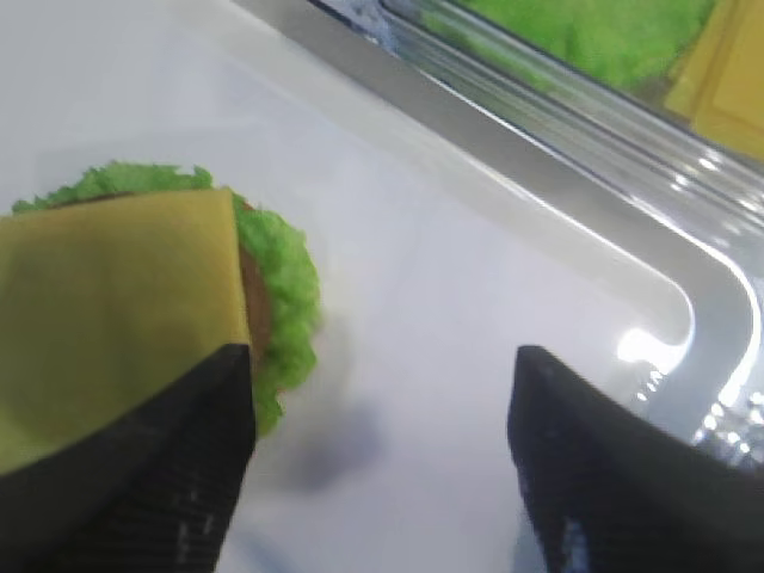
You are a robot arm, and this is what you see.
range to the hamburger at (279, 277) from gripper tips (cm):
9.5
